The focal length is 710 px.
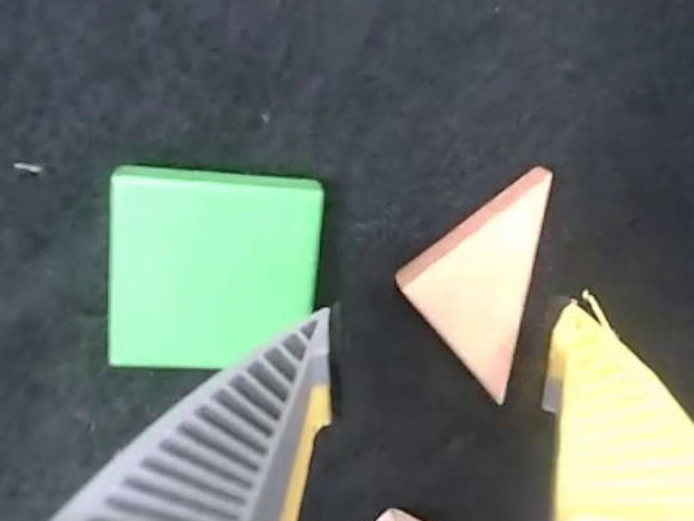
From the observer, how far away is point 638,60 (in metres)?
0.126

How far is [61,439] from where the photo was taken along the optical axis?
14.2 centimetres

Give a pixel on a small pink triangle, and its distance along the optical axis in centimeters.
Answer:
(487, 276), 13.9 centimeters

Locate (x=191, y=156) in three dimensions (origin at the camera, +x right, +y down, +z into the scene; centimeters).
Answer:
(-2.8, -1.9, 12.7)

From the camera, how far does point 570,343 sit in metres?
0.113

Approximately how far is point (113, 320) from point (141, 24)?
0.053 meters

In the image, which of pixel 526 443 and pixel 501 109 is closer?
pixel 501 109

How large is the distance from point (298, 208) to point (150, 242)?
27mm

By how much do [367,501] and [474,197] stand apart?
0.071 m

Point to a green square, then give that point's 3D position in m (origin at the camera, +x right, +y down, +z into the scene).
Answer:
[215,267], at (-0.024, 0.001, 0.131)

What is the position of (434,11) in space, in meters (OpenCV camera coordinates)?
(0.015, -0.043, 0.120)

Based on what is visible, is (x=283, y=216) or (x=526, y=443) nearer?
(x=283, y=216)

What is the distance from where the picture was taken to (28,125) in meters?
0.121

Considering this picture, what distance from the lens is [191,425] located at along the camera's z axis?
9.8 centimetres

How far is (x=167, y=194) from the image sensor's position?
126 millimetres

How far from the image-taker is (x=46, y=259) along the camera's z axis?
12.9 cm

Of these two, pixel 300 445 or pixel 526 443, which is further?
pixel 526 443

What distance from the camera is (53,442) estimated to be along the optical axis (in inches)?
5.61

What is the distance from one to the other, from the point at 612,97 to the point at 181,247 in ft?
0.273
